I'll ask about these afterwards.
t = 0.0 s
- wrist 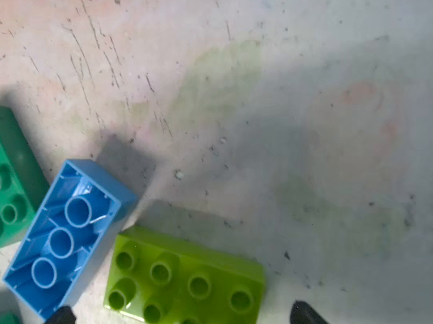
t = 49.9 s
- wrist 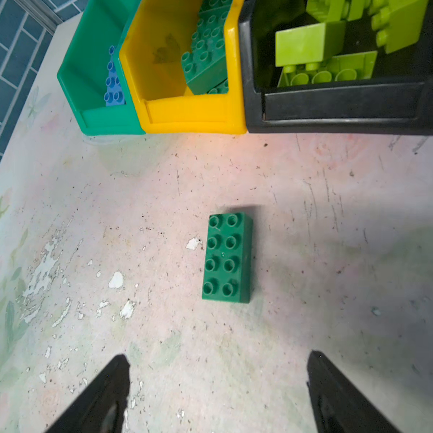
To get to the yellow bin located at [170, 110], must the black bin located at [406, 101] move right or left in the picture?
Left.
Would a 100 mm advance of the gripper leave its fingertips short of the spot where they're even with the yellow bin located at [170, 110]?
Yes.
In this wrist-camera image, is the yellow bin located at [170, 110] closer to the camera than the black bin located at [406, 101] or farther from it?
Farther.
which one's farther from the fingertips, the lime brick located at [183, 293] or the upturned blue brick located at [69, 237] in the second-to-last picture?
The upturned blue brick.
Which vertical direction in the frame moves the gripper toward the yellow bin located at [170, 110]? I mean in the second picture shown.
Up.
